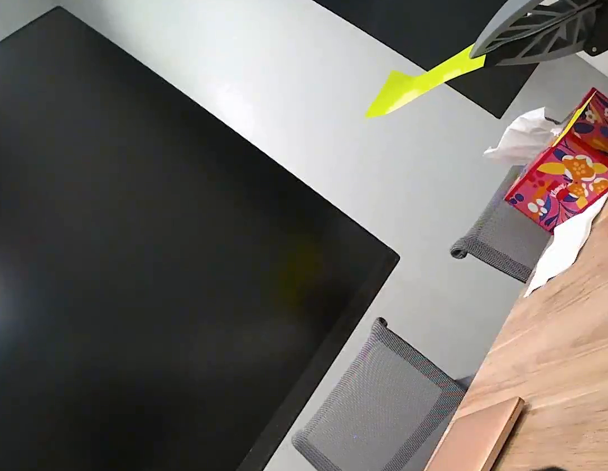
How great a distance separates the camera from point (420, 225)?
2235 millimetres

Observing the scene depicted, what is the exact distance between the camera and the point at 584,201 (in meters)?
0.865

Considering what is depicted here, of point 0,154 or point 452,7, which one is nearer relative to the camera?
point 0,154

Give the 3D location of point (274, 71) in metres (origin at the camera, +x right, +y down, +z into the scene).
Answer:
(-0.110, -0.613, 2.109)

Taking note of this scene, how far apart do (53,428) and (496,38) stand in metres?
0.340

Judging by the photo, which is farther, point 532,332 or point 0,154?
point 532,332

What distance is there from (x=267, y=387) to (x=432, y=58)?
49.93 inches

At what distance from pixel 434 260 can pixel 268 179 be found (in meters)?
1.967

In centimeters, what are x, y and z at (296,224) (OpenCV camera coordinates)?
(-0.6, -1.1, 43.2)

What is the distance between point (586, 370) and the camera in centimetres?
49.1

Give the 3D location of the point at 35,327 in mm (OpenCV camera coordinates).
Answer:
(-169, 54, 334)

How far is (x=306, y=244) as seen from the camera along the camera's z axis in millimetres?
426

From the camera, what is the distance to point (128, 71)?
459mm

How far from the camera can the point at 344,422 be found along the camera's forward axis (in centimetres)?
137.9

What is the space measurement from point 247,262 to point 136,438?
14.7 centimetres

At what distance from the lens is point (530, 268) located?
1.027m

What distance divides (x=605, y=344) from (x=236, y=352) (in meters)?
0.365

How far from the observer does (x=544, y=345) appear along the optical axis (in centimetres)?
64.7

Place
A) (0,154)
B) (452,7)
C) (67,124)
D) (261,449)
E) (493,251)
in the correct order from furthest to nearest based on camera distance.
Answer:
(452,7) → (493,251) → (67,124) → (0,154) → (261,449)

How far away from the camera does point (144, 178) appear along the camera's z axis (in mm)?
412

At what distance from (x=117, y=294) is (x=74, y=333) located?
0.038 metres

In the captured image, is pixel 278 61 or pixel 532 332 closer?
pixel 532 332

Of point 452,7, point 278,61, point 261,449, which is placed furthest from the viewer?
point 278,61
